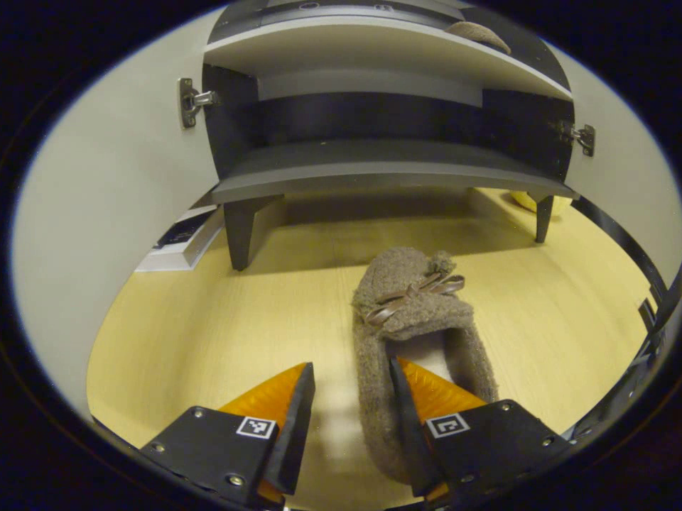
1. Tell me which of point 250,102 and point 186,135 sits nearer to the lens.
point 186,135
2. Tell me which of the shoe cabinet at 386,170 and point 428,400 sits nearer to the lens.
point 428,400
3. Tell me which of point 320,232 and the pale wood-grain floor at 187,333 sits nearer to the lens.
pale wood-grain floor at 187,333
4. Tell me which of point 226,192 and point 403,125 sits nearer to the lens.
point 226,192
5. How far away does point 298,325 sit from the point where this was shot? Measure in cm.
22.2
